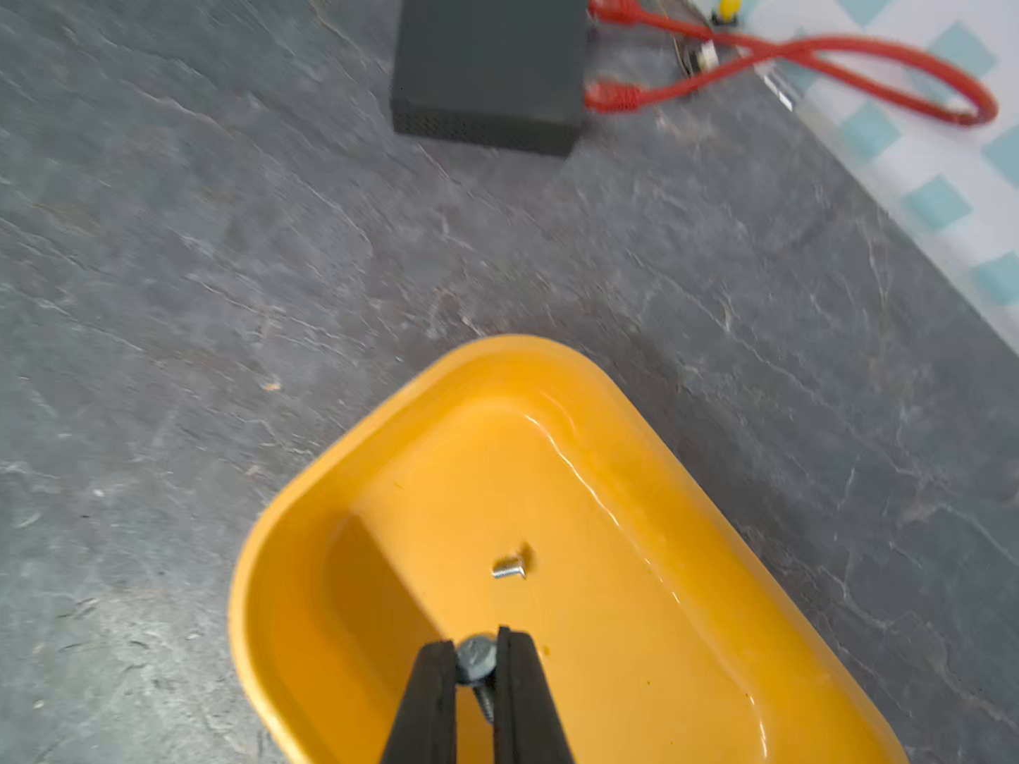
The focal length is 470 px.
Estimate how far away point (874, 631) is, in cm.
24.5
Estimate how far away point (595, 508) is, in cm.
23.9
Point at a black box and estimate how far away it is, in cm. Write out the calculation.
Location: (490, 60)
Edges: (393, 70), (582, 78)
Size in the image = √((582 − 393)² + (78 − 70)²) = 189 px
True size ≈ 9.9 cm
Depth = focal length × true size ÷ size in the image = 470 × 9.9 ÷ 189 = 24.6 cm
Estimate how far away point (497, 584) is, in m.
0.23
